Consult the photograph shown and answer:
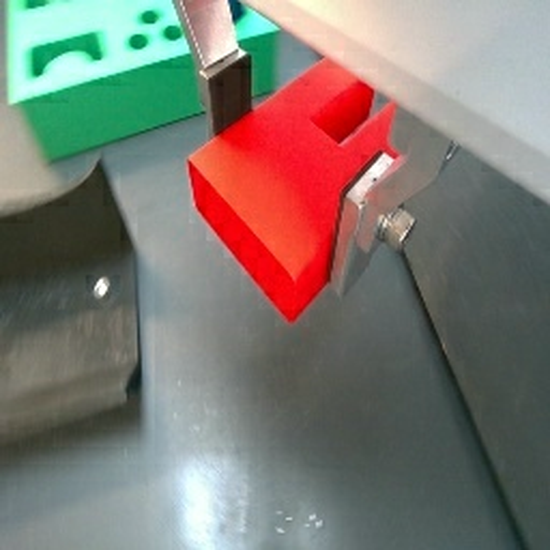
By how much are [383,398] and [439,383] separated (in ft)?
0.134

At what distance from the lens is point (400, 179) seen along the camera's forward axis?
9.9 cm

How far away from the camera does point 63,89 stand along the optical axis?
27.1cm

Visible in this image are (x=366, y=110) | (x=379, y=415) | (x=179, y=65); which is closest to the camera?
(x=366, y=110)

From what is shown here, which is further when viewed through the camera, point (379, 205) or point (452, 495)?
point (452, 495)

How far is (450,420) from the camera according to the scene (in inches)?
8.56

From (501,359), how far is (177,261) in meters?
0.227

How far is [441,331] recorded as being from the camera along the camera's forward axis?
23.1 centimetres

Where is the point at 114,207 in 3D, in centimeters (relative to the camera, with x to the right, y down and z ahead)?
(-10.5, -3.5, 22.7)

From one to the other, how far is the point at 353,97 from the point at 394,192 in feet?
0.284

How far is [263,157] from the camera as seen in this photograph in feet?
0.473

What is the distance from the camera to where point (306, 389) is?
0.734ft

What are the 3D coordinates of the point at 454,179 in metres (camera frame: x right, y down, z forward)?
(0.135, -0.052, 0.242)

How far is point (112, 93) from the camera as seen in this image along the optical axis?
0.945ft

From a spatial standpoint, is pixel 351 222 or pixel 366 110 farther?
pixel 366 110

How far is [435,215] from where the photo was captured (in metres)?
0.248

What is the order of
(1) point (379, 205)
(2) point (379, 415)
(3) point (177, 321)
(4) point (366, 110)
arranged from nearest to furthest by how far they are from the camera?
(1) point (379, 205) → (4) point (366, 110) → (2) point (379, 415) → (3) point (177, 321)

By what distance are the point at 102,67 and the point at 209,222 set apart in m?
0.203

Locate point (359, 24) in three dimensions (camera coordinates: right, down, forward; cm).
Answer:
(1.9, -4.0, 7.0)

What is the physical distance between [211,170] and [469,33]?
0.102 meters

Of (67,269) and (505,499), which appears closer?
(505,499)

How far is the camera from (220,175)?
5.52 inches

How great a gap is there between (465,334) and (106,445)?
0.236 meters
